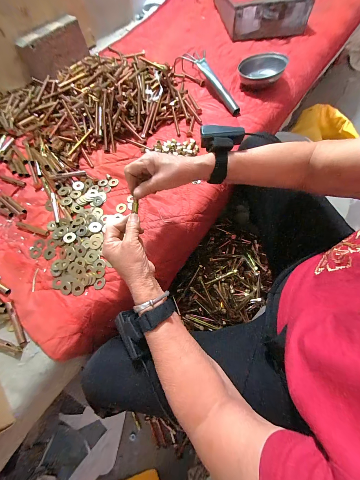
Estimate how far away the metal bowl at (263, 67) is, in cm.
57.7
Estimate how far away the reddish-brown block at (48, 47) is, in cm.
66.4
